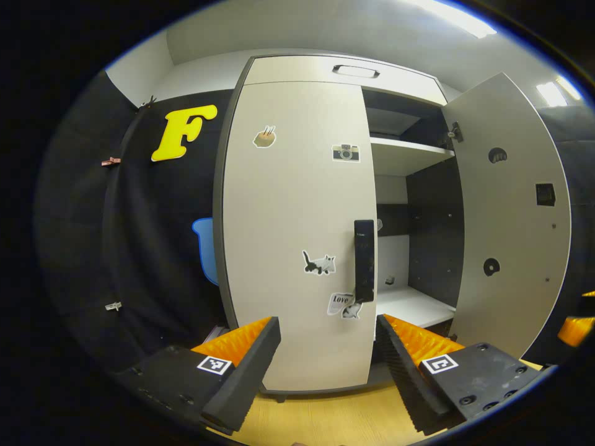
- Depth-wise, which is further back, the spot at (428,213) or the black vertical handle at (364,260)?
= spot at (428,213)
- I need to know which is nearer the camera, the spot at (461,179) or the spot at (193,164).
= spot at (461,179)
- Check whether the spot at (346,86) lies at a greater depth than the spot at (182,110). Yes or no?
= no
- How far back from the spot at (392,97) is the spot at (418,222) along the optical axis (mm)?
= 200
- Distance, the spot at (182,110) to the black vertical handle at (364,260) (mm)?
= 1040
